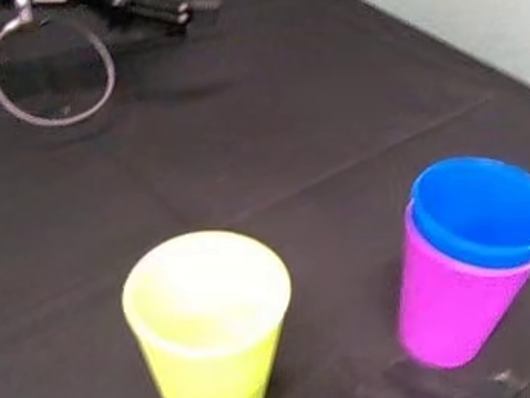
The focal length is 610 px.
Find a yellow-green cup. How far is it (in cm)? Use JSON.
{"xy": [207, 296], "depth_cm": 26.8}
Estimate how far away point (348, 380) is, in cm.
30.7
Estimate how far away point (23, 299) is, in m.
0.333
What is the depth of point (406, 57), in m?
0.568
